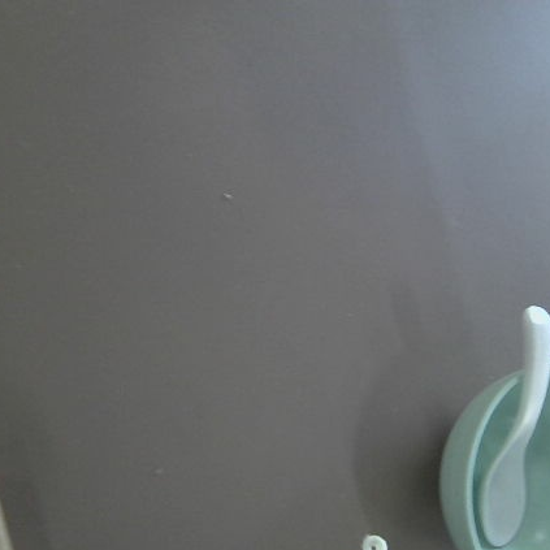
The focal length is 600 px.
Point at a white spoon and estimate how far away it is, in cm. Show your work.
Pixel: (503, 484)
Edges: (493, 544), (538, 307)
Apparent size = √((538 - 493)² + (544 - 307)²) = 241 px
Real size ≈ 14.2 cm
Depth = focal length · real size / apparent size = 600 · 14.2 / 241 = 35.4 cm
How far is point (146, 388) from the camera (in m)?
0.292
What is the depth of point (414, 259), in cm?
37.0
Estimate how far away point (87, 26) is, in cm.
30.0
